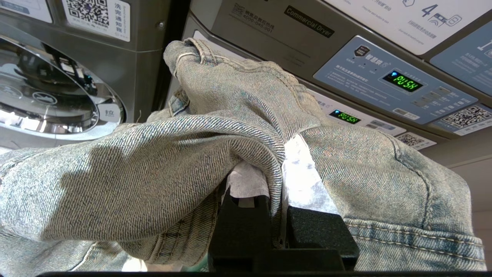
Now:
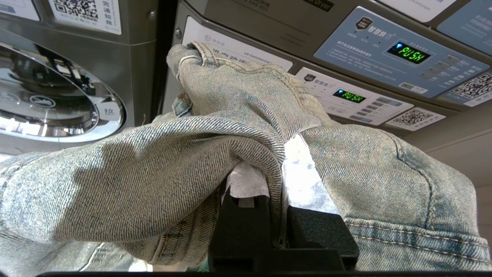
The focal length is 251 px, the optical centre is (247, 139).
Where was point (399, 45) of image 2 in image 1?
[394, 74]
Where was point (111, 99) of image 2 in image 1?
[112, 100]
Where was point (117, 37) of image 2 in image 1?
[125, 44]
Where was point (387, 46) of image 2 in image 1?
[383, 74]
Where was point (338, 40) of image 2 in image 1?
[337, 64]
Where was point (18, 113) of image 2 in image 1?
[19, 107]
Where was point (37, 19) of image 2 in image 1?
[49, 21]
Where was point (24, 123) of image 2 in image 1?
[24, 118]
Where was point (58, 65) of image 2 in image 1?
[63, 63]
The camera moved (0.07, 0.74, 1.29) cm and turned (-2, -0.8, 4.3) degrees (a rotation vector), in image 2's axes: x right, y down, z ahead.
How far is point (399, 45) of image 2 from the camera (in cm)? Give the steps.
Match in image 1: (394, 74)
Lens distortion: small
Corrected for the turn = (394, 74) rotated by (2, 0.8, -4.3) degrees = (395, 53)
Shift in y = 53 - 45 = 8 px, too small to triangulate
Depth: about 39.1 cm
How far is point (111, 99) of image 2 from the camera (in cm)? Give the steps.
Match in image 1: (112, 100)
Lens distortion: small
Corrected for the turn = (112, 100) rotated by (2, 0.8, -4.3) degrees = (113, 101)
Shift in x = 113 - 111 = 2 px, too small to triangulate
Depth: about 64.1 cm
